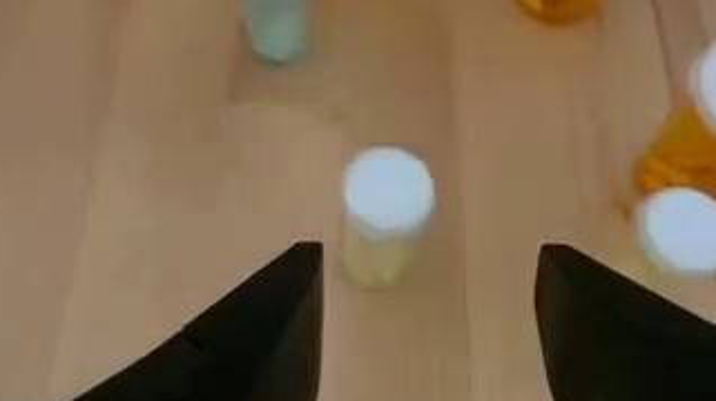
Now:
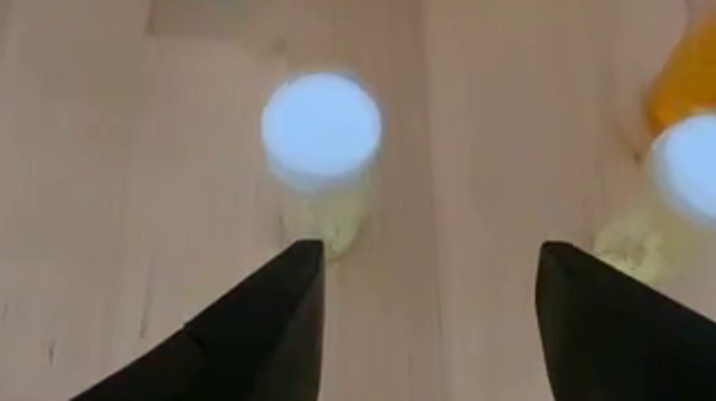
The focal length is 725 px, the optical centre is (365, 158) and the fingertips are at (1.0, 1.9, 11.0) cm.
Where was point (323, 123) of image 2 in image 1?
[373, 175]
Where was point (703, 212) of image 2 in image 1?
[675, 262]
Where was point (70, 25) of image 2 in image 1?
[166, 91]
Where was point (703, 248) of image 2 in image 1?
[679, 288]
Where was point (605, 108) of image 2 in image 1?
[604, 174]
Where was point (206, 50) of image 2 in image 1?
[278, 115]
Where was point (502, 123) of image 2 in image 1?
[519, 182]
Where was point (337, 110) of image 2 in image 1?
[385, 165]
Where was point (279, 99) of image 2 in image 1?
[339, 155]
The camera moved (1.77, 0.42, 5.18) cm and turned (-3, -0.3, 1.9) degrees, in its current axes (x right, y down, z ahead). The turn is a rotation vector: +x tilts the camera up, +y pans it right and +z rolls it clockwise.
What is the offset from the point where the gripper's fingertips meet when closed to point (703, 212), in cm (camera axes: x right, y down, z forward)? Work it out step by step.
In image 1: (675, 262)
Lens distortion: small
Corrected for the turn = (675, 262) rotated by (3, 0.3, -1.9) degrees = (680, 213)
Disparity in x = 680 - 703 = -23 px
Pixels from centre = 680 - 365 = 315 px
Depth = (focal length × move right - pixels from centre × move ahead) / disparity = (725 × 1.77 - 315 × 5.18) / (-23) = (1283.25 - 1631.7) / (-23) = -348.45 / (-23) = 15.2 cm
Right of the camera = (x - centre x) × depth / focal length = (703 - 365) × 15.2 / 725 = 7.1 cm
Down from the camera = (y - centre y) × depth / focal length = (212 - 158) × 15.2 / 725 = 1.1 cm
Offset = (right, down, depth) - fingertips = (7.1, 1.1, 15.2) - (1.0, 1.9, 11.0) = (6.1, -0.8, 4.2) cm
Between the fingers? no
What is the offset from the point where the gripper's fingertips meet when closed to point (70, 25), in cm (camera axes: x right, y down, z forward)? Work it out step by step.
In image 1: (166, 91)
Lens distortion: small
Corrected for the turn = (166, 91) rotated by (3, 0.3, -1.9) degrees = (166, 59)
Disparity in x = 166 - 70 = 96 px
Pixels from centre = 166 - 365 = -199 px
Depth = (focal length × move right - pixels from centre × move ahead) / disparity = (725 × 1.77 - (-199) × 5.18) / 96 = (1283.25 - (-1030.82)) / 96 = 2314.07 / 96 = 24.1 cm
Right of the camera = (x - centre x) × depth / focal length = (70 - 365) × 24.1 / 725 = -9.8 cm
Down from the camera = (y - centre y) × depth / focal length = (25 - 158) × 24.1 / 725 = -4.4 cm
Offset = (right, down, depth) - fingertips = (-9.8, -4.4, 24.1) - (1.0, 1.9, 11.0) = (-10.8, -6.3, 13.1) cm
Between the fingers? no
